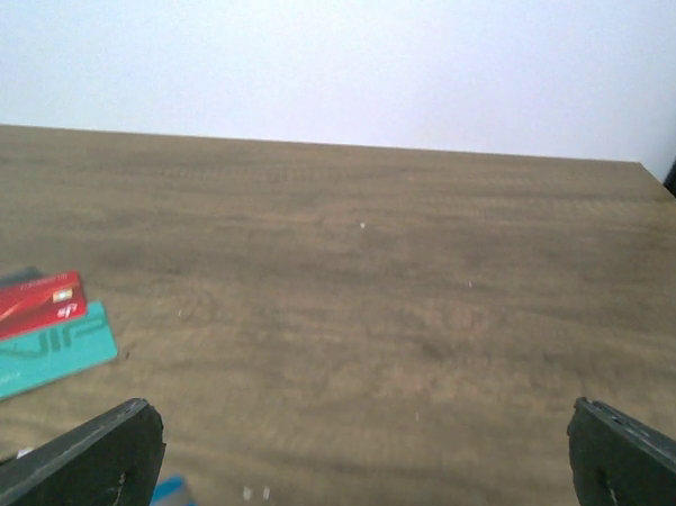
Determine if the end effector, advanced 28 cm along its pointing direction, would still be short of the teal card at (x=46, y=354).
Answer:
no
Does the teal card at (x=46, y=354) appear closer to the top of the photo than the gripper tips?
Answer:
yes
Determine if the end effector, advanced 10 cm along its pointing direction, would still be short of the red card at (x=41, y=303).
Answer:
yes
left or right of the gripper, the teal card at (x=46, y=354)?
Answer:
left
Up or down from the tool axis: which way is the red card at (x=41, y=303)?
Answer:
down
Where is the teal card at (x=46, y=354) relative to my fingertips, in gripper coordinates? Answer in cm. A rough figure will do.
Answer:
18 cm to the left, 8 cm down and 13 cm forward
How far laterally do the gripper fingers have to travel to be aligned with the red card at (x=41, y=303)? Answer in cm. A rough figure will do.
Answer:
21 cm to the left
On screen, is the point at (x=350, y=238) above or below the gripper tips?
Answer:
above
